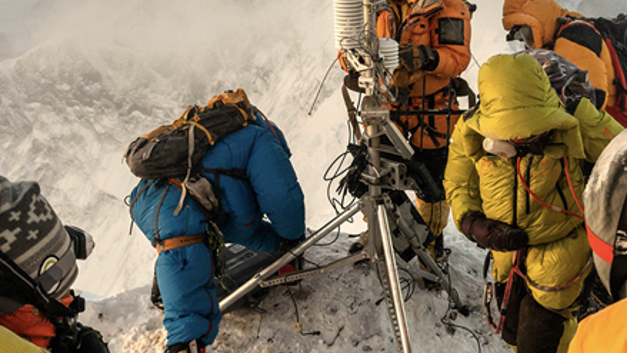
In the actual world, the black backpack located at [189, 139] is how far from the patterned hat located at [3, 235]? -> 1.1 metres
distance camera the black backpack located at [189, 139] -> 2.5 metres
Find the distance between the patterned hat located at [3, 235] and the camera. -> 1.4 metres
